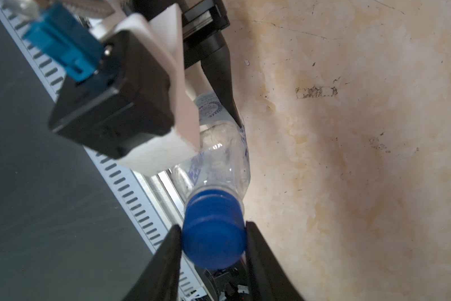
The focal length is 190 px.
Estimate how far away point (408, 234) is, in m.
0.32
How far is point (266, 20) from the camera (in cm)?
23.5
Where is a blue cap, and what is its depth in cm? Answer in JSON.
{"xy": [212, 232], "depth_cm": 8.4}
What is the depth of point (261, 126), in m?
0.26
